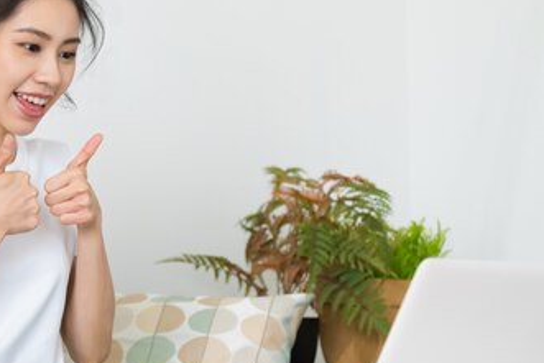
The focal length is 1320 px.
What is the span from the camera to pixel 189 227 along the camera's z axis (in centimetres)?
301

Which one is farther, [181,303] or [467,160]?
[467,160]

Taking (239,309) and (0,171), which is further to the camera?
(239,309)

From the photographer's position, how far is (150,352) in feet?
7.32

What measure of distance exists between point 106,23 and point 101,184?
14.3 inches

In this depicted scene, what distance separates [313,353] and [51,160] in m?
0.81

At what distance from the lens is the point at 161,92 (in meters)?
2.99

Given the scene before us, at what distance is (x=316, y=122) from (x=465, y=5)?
0.50 meters

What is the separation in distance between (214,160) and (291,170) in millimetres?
417

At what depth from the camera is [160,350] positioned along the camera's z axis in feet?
7.32

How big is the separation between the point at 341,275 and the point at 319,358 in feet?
2.36

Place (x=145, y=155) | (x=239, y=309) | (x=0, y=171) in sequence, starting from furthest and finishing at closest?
1. (x=145, y=155)
2. (x=239, y=309)
3. (x=0, y=171)

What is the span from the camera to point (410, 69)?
11.6ft

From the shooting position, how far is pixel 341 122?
11.1 feet

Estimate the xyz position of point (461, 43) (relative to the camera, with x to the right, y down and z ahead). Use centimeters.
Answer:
(48, -35, 341)

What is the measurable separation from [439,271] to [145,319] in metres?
1.29

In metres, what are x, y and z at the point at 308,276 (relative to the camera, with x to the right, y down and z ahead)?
(0.07, 0.19, 2.58)

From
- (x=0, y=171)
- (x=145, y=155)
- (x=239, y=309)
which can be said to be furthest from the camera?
(x=145, y=155)

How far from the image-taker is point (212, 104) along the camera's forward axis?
122 inches

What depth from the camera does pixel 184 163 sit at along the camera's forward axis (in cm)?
301

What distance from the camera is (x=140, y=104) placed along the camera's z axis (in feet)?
9.66

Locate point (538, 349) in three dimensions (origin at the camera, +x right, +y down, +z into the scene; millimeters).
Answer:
(247, 156, 1246)

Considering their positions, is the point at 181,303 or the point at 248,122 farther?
the point at 248,122
